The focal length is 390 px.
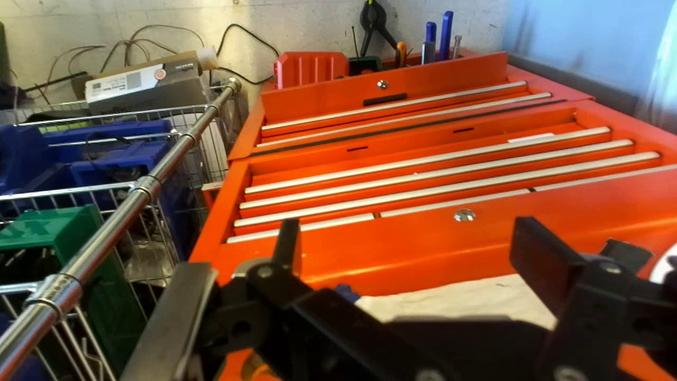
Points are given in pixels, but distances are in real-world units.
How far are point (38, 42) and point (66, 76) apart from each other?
0.118 meters

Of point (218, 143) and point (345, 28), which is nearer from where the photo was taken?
point (218, 143)

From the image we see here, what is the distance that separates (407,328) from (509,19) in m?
1.371

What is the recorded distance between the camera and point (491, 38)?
4.098ft

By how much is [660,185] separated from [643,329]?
400 millimetres

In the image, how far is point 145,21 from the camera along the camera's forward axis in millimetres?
1178

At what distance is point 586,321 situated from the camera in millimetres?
87

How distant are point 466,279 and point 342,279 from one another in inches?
4.88

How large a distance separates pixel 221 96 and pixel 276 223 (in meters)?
0.651

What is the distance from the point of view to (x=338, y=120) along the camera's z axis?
2.677 ft

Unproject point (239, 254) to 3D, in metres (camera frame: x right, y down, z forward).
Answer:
(-0.110, 0.069, 0.428)

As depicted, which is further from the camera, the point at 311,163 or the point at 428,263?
the point at 311,163

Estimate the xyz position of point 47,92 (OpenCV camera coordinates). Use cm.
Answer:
(-94.3, -32.2, 125.7)

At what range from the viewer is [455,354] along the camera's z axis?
8.5 cm

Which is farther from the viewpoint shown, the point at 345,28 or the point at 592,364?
the point at 345,28

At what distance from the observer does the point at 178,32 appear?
1.194 metres

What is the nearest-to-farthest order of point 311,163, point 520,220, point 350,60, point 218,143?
point 520,220, point 311,163, point 218,143, point 350,60

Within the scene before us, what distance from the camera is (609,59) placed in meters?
0.794

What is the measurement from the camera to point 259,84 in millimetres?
1271

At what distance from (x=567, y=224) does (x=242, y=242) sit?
34.5cm

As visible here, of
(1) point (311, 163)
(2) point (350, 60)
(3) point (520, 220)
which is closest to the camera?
(3) point (520, 220)

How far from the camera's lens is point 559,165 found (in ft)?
1.757

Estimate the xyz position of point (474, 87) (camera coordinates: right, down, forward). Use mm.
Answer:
(301, -234, 866)
